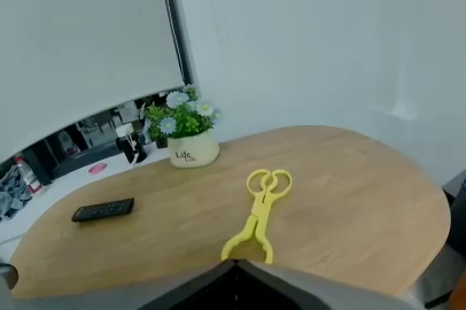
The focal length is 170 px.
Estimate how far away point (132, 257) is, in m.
0.218
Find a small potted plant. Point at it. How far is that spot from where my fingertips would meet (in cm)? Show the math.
Where the fingertips would meet: at (223, 256), depth ≈ 10.7 cm
Small potted plant: at (186, 117), depth ≈ 33.0 cm
Ahead = object depth - fingertip depth = 33.0 - 10.7 = 22.3 cm
Right of the fingertips ≈ -8.9 cm
Down from the fingertips ≈ -16.9 cm
Total distance = sqrt(ahead^2 + right^2 + down^2) = sqrt(22.3^2 + (-8.9)^2 + (-16.9)^2) = 29.4 cm
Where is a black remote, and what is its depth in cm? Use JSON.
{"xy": [115, 208], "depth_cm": 29.5}
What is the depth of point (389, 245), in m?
0.170
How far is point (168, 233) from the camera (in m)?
0.250
